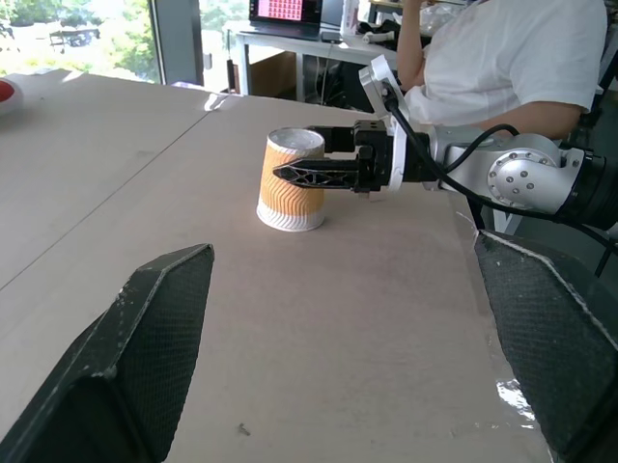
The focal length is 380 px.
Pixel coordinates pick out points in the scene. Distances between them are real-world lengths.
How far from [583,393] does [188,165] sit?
1.534ft

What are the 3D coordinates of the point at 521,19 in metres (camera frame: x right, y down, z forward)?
(0.452, -0.455, 0.797)

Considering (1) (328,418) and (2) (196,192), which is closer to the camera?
(1) (328,418)

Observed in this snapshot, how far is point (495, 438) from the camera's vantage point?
23.2 cm

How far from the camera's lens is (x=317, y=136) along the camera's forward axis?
0.366m

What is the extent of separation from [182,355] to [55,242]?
33.1cm

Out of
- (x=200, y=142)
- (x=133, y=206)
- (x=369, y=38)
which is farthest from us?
(x=369, y=38)

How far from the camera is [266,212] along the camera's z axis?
0.381 metres

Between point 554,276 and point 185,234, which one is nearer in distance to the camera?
point 554,276

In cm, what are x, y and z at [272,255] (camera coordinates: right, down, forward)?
(-3.4, 2.1, 35.3)

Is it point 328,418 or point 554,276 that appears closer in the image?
point 554,276

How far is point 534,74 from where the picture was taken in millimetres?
779

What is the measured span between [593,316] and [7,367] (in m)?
0.309

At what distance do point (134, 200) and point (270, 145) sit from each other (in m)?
0.164

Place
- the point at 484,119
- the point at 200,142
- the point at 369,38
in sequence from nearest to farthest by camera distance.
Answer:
the point at 200,142
the point at 484,119
the point at 369,38

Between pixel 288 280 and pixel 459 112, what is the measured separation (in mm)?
829

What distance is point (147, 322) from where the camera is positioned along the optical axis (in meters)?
0.066

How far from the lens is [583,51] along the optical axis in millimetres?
727

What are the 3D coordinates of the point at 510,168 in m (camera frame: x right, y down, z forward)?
(0.165, -0.053, 0.310)

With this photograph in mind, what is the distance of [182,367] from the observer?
0.076 metres

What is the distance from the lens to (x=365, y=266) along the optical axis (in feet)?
1.154

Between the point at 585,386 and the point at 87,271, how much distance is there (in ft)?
1.117

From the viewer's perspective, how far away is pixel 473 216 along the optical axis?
1.481 ft
